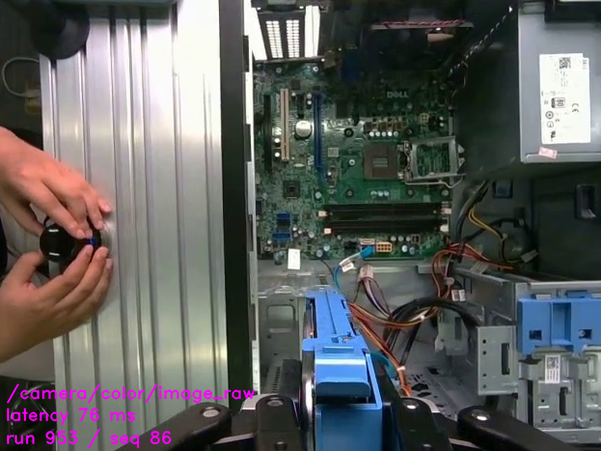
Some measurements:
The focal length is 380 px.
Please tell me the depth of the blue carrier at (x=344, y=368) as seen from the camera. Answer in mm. 124 millimeters
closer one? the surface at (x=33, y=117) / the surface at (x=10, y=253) the surface at (x=10, y=253)
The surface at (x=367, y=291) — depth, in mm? 468 millimeters
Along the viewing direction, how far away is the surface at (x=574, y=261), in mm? 406 millimeters
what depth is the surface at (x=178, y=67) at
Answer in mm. 495 millimeters
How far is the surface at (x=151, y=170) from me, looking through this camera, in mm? 497 millimeters
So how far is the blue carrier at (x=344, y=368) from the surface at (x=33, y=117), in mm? 1667 millimeters
